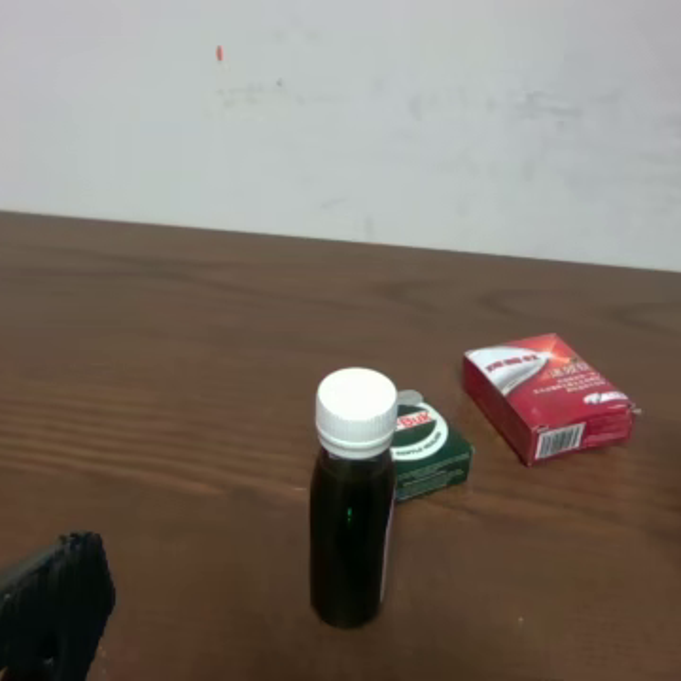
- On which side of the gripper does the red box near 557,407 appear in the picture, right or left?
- right
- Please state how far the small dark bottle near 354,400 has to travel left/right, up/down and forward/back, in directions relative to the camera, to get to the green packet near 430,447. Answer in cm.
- 3.4 centimetres to the right / 3.5 centimetres down / 11.0 centimetres forward
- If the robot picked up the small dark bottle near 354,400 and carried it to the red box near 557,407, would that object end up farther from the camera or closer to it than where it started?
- farther
